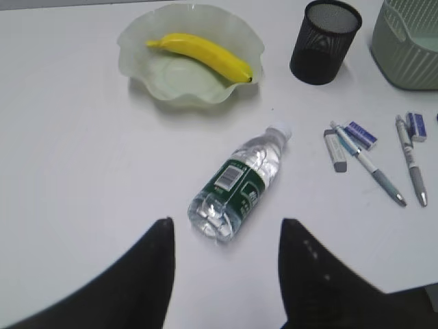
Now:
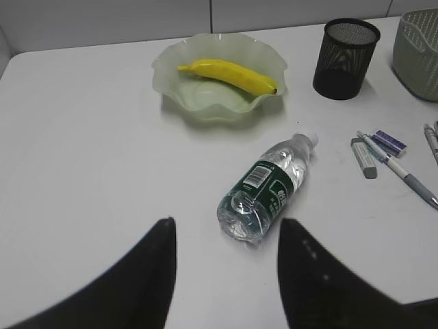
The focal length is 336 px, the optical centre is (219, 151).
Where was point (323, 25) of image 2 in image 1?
out of view
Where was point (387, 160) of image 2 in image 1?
[357, 153]
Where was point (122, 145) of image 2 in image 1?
[87, 132]
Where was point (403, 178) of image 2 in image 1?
[372, 173]
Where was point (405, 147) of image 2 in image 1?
[376, 140]
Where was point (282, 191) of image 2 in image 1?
[253, 192]
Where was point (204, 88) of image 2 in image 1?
[175, 66]
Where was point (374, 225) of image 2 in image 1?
[341, 222]
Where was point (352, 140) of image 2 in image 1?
[325, 131]
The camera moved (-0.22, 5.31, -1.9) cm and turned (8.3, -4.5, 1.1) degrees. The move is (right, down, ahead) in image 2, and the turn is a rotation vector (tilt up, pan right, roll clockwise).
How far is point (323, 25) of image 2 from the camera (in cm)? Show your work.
In image 1: out of view, so can't triangulate
Estimated depth ≈ 72.5 cm
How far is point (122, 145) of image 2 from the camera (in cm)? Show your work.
In image 1: (87, 132)
Lens distortion: small
Without the rotation = (87, 132) rotated by (-8.3, 4.5, -1.1) degrees = (116, 183)
Disparity in y = 183 − 145 = 38 px
Pixels from centre = 183 − 151 = 32 px
Depth = (focal length × move down − pixels from centre × move ahead) ÷ disparity = (336 × 5.31 − 32 × (-1.9)) ÷ 38 = (1784.16 − (-60.8)) ÷ 38 = 1844.96 ÷ 38 = 48.6 cm
